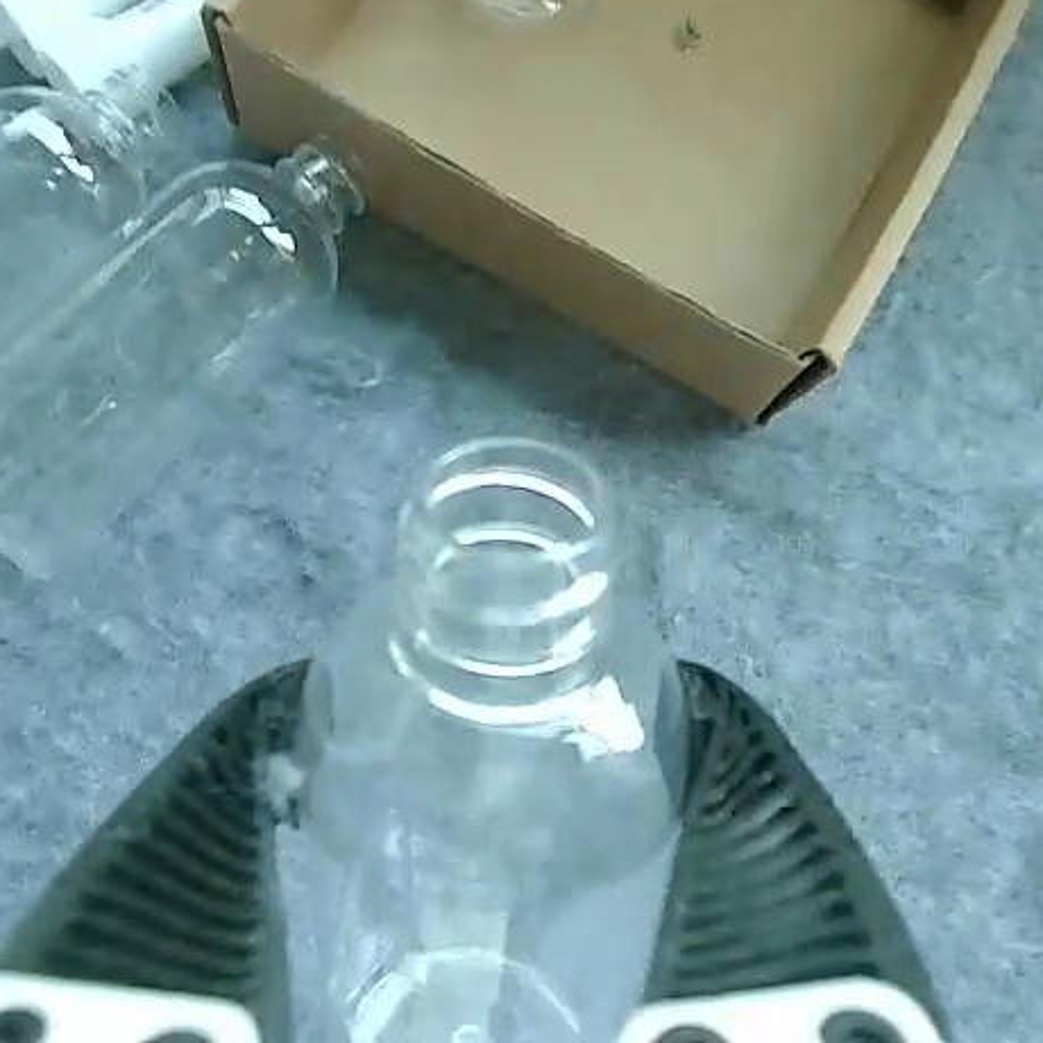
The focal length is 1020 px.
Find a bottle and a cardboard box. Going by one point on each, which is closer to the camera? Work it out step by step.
Bottle: pixel (495, 715), depth ≈ 11.4 cm
Cardboard box: pixel (708, 193), depth ≈ 26.1 cm
Comparison: 11.4 < 26.1
Closer to the camera: bottle
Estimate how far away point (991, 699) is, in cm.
23.2
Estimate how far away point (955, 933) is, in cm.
21.7
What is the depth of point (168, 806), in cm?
9.7
